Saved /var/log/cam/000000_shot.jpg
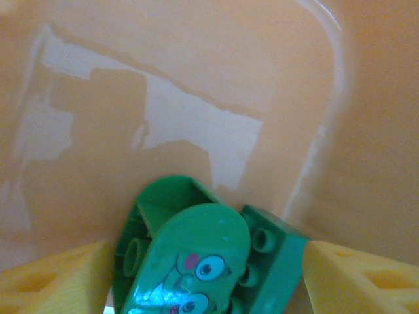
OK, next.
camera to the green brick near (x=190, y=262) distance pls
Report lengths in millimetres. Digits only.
84

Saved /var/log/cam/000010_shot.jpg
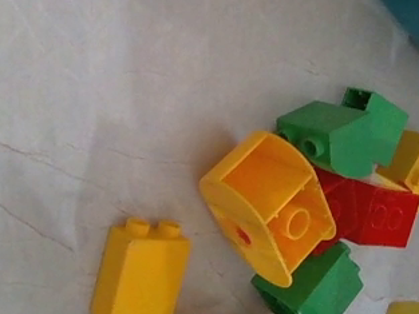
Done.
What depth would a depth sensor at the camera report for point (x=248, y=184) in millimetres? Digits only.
210

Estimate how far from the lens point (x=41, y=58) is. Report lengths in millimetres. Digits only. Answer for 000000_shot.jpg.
83

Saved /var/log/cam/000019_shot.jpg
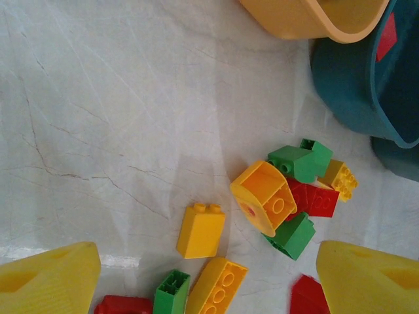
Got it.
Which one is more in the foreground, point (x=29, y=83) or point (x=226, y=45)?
point (x=29, y=83)

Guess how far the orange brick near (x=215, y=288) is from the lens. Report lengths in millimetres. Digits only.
222

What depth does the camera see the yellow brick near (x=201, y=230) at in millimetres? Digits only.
204

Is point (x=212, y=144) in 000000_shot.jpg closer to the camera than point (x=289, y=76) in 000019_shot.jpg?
yes

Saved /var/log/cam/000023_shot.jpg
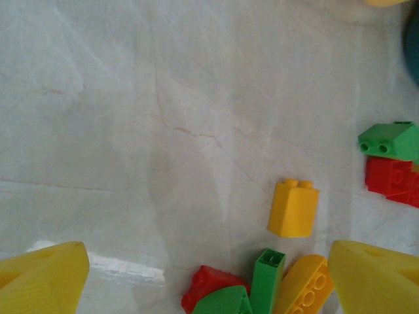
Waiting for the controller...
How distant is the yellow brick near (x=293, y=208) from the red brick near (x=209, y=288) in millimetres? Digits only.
82

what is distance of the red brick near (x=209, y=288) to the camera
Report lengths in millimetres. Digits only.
167

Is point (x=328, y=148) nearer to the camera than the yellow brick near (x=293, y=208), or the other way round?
yellow brick near (x=293, y=208)

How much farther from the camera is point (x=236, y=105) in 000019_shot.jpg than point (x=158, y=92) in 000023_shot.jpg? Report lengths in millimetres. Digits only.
64

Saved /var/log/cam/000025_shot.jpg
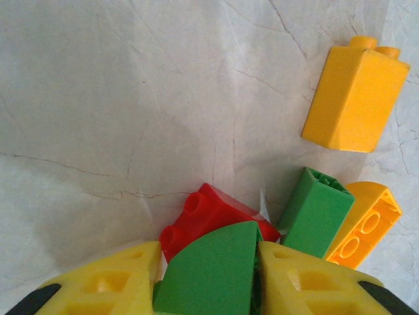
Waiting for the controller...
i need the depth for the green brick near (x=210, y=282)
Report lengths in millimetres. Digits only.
73

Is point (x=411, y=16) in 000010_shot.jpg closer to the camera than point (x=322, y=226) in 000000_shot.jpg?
no

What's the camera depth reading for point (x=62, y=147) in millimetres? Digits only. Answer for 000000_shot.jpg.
92

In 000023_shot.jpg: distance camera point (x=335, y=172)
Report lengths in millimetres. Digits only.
225

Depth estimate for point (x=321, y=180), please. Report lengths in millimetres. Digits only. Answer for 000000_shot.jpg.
137

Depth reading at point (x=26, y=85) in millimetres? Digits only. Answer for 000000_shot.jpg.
82

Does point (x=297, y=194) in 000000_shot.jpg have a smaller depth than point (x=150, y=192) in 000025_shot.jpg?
no

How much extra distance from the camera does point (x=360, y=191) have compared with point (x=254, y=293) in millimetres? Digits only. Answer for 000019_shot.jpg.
84

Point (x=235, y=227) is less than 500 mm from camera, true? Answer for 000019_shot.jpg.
yes

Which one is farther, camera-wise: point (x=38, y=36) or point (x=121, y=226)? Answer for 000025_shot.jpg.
point (x=121, y=226)

